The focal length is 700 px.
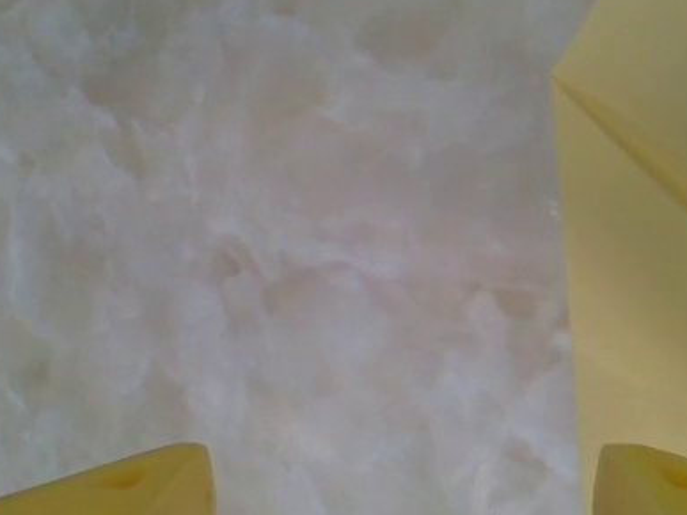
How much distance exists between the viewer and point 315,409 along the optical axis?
0.197 metres

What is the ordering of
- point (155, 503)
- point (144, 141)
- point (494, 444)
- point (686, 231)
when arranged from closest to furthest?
1. point (155, 503)
2. point (686, 231)
3. point (494, 444)
4. point (144, 141)

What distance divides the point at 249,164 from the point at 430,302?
0.072m

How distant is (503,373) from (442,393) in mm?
17

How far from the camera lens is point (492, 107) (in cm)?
16.3

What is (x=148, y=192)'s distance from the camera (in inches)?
9.31

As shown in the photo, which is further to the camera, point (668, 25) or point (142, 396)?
point (142, 396)

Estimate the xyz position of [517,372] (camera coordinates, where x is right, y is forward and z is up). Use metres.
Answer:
(0.041, 0.162, -0.027)

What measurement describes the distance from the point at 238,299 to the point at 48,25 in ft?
0.462

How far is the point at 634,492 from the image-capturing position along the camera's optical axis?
78mm

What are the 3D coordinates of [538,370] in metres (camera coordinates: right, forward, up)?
(0.045, 0.159, -0.026)

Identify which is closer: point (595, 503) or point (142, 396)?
point (595, 503)

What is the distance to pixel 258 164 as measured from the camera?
20.8 cm

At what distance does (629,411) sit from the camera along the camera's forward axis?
0.147 metres

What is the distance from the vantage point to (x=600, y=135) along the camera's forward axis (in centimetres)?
14.8

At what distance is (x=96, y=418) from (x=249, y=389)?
2.91 inches

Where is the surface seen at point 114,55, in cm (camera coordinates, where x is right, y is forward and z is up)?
(-8.0, 24.6, 7.0)

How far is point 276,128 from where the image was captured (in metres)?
0.204

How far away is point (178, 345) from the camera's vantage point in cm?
22.9

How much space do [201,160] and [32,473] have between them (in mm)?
144

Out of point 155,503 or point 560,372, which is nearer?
point 155,503

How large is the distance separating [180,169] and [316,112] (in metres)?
0.057

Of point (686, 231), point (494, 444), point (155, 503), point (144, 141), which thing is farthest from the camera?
point (144, 141)
